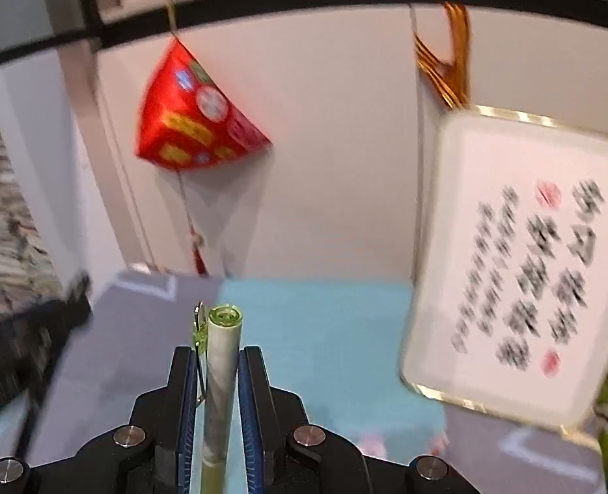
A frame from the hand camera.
**Need the closer of the green cap seen at 225,316 and the spot at 286,491 to the camera.**
the spot at 286,491

**If you measured from the camera, how much farther would the spot at 334,354 be than the spot at 464,405 (cm)?**
6.9 centimeters

**quick q: the spot at 234,32 farther from cam than the spot at 223,258?**
no

